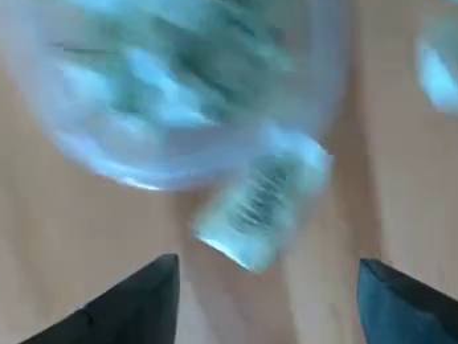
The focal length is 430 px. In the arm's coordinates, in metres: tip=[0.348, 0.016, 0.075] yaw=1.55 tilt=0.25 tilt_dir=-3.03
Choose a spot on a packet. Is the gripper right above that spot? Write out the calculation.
Packet: pixel (246, 224)
Where the gripper would land: (266, 233)
Gap right in the picture: about -0.008 m
Gap up in the picture: about 0.004 m
Picture right, in the arm's axes = (cos(yaw), sin(yaw)) = (cos(1.55), sin(1.55)) = (0.021, 1.000)
Picture up, in the arm's axes = (-sin(yaw), cos(yaw)) = (-1.000, 0.021)
Move = gap right * picture right + gap up * picture up = -0.008 * (0.021, 1.000) + 0.004 * (-1.000, 0.021) = (-0.004, -0.008) m
Goal = tip + move = (0.348, 0.016) + (-0.004, -0.008) = (0.344, 0.008) m
Distance to move = sqrt((-0.004)^2 + (-0.008)^2) = 0.009 m
Lined up (within 0.02 m)? 0.009 < 0.02, so yes
